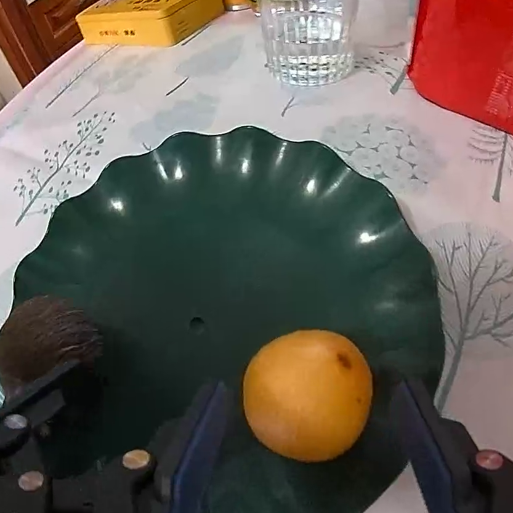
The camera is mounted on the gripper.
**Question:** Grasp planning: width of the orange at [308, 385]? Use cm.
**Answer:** 4.8 centimeters

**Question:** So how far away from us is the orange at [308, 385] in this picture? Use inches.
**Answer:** 5.1 inches

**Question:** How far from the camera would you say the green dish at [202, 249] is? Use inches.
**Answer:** 8.0 inches

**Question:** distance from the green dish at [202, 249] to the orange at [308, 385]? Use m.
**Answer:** 0.111 meters

